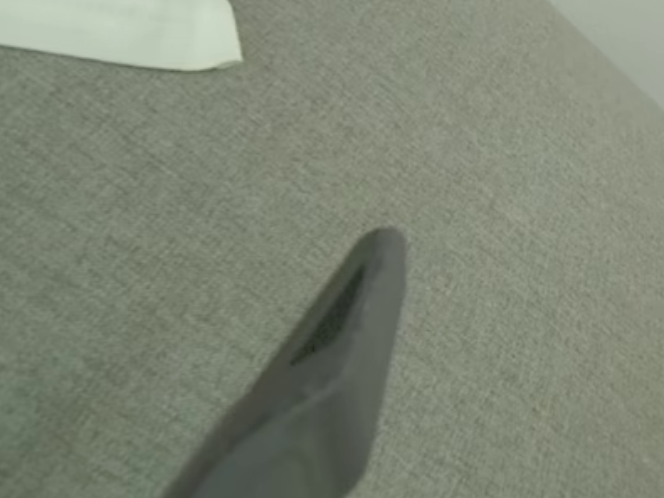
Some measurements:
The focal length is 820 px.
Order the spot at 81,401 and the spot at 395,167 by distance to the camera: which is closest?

The spot at 81,401.

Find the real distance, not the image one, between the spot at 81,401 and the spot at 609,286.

177 mm.

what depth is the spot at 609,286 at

276 mm.

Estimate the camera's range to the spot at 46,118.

202 mm.

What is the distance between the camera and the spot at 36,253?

185 mm.

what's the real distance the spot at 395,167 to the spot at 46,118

96 mm.

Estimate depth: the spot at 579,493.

220 mm.

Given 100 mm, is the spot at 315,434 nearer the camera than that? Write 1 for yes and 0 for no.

1

